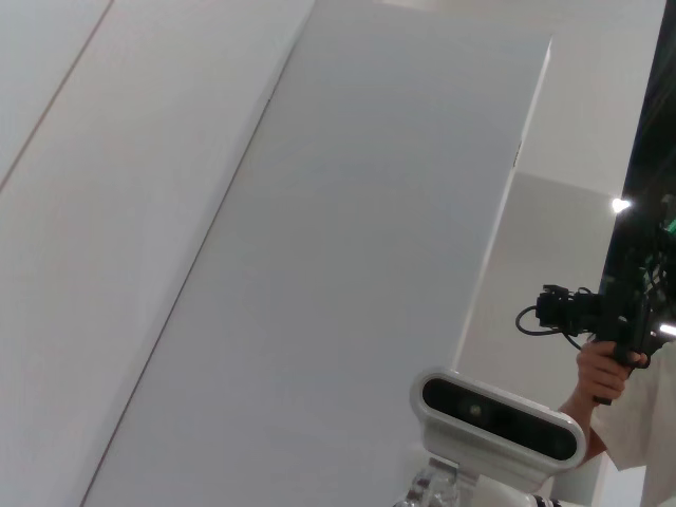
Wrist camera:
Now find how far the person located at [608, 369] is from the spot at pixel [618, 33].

Straight line: 157.2cm.

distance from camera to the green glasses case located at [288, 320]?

I can't tell, because I don't see any green glasses case.

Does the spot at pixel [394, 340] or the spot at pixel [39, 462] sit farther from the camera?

The spot at pixel [394, 340], it's more distant.

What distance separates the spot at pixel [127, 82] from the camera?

The depth is 65.4cm.

